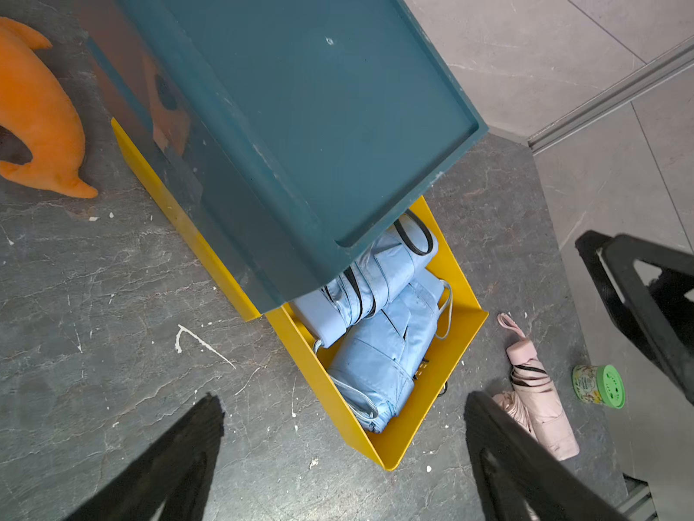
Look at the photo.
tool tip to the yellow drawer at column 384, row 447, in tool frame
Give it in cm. right: 3.2, then down: 14.8, then forward: 7.7
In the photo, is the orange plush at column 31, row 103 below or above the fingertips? above
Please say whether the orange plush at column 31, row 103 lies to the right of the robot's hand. no
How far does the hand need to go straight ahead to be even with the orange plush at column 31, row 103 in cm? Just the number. 21.0
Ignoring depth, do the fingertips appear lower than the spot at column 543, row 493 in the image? no
